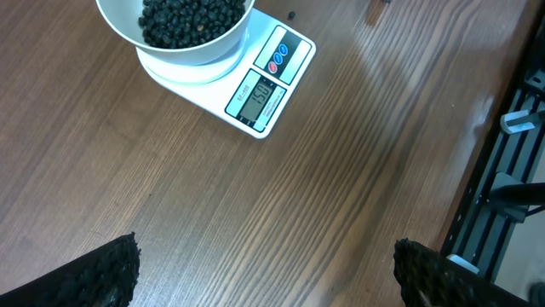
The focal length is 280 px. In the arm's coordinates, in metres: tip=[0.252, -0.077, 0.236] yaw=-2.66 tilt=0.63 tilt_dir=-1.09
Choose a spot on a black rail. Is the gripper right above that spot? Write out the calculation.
Black rail: at (483, 202)
Spot straight below the gripper: (271, 216)
Offset right in the picture: about 0.266 m
Offset up in the picture: about 0.020 m
Picture right, in the arm's axes = (cos(yaw), sin(yaw)) = (cos(-2.66), sin(-2.66)) = (-0.886, -0.463)
Picture up, in the arm's axes = (-sin(yaw), cos(yaw)) = (0.463, -0.886)
Move = offset right * picture right + offset up * picture up = 0.266 * (-0.886, -0.463) + 0.020 * (0.463, -0.886) = (-0.226, -0.141) m
New position = tip + move = (0.252, -0.077) + (-0.226, -0.141) = (0.026, -0.218) m
Distance to move = sqrt((-0.226)^2 + (-0.141)^2) = 0.266 m
Lined up (within 0.02 m)? 0.266 >= 0.02, so no
